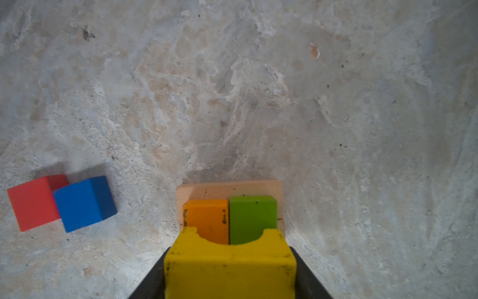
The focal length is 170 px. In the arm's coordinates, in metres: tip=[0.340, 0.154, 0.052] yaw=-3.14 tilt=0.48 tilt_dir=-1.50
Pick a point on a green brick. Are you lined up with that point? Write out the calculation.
Green brick: at (252, 217)
Going straight down, the gripper lands at: (228, 257)
Gap right in the picture ~ 0.014 m
Gap up in the picture ~ 0.018 m
Picture right, in the arm's axes = (cos(yaw), sin(yaw)) = (cos(-3.14), sin(-3.14)) = (-1.000, -0.002)
Picture up, in the arm's axes = (-sin(yaw), cos(yaw)) = (0.002, -1.000)
Move = gap right * picture right + gap up * picture up = 0.014 * (-1.000, -0.002) + 0.018 * (0.002, -1.000) = (-0.014, -0.018) m
New position = tip + move = (0.340, 0.154) + (-0.014, -0.018) = (0.326, 0.136) m
Distance to move = sqrt((-0.014)**2 + (-0.018)**2) = 0.023 m
Lined up (within 0.02 m)? 0.023 >= 0.02, so no
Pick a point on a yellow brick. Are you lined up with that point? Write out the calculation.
Yellow brick: at (230, 261)
Going straight down, the gripper lands at: (228, 257)
Gap right in the picture ~ 0.001 m
Gap up in the picture ~ 0.010 m (measured parallel to the ground, though from here the point appears below the landing spot)
Picture right, in the arm's axes = (cos(yaw), sin(yaw)) = (cos(-3.14), sin(-3.14)) = (-1.000, -0.002)
Picture up, in the arm's axes = (-sin(yaw), cos(yaw)) = (0.002, -1.000)
Move = gap right * picture right + gap up * picture up = 0.001 * (-1.000, -0.002) + 0.010 * (0.002, -1.000) = (-0.001, -0.010) m
New position = tip + move = (0.340, 0.154) + (-0.001, -0.010) = (0.339, 0.144) m
Distance to move = sqrt((-0.001)**2 + (-0.010)**2) = 0.010 m
Lined up (within 0.02 m)? 0.010 < 0.02, so yes
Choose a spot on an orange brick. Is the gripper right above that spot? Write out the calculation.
Orange brick: at (207, 220)
Going straight down, the gripper lands at: (228, 257)
Gap right in the picture ~ -0.014 m
Gap up in the picture ~ 0.016 m
Picture right, in the arm's axes = (cos(yaw), sin(yaw)) = (cos(-3.14), sin(-3.14)) = (-1.000, -0.002)
Picture up, in the arm's axes = (-sin(yaw), cos(yaw)) = (0.002, -1.000)
Move = gap right * picture right + gap up * picture up = -0.014 * (-1.000, -0.002) + 0.016 * (0.002, -1.000) = (0.014, -0.016) m
New position = tip + move = (0.340, 0.154) + (0.014, -0.016) = (0.354, 0.138) m
Distance to move = sqrt(0.014**2 + (-0.016)**2) = 0.021 m
Lined up (within 0.02 m)? 0.021 >= 0.02, so no
